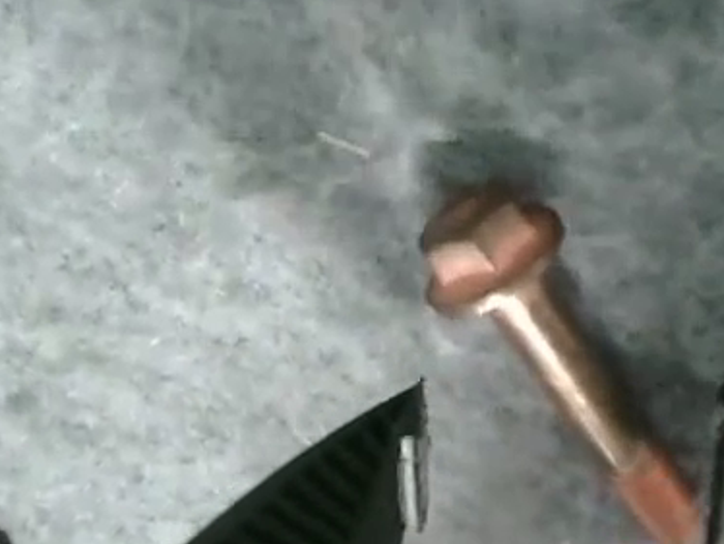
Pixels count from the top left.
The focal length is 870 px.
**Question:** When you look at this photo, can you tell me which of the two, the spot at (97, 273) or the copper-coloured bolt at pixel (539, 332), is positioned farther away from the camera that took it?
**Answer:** The spot at (97, 273).

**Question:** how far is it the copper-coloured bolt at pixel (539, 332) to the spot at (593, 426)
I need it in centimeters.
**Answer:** 1.9 centimeters.

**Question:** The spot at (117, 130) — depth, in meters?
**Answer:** 0.134 meters.

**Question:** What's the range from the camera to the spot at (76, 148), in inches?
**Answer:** 5.4 inches.

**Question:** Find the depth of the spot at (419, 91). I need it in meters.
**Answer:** 0.114 meters.

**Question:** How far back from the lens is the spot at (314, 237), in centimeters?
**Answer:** 13.1 centimeters.

